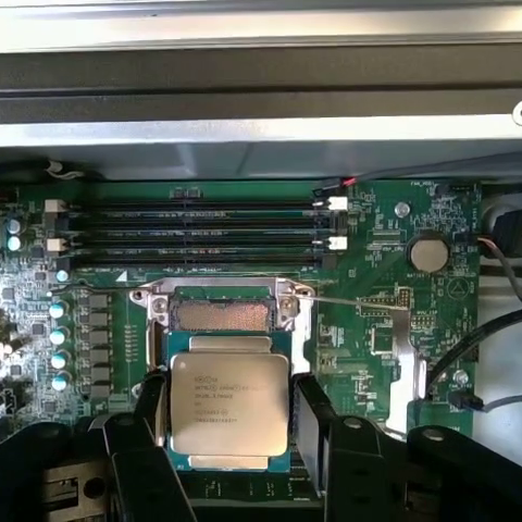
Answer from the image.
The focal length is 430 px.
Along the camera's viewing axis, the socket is 23.8 centimetres out.
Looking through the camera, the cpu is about 14.2 centimetres away.
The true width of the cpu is 3.9 centimetres.
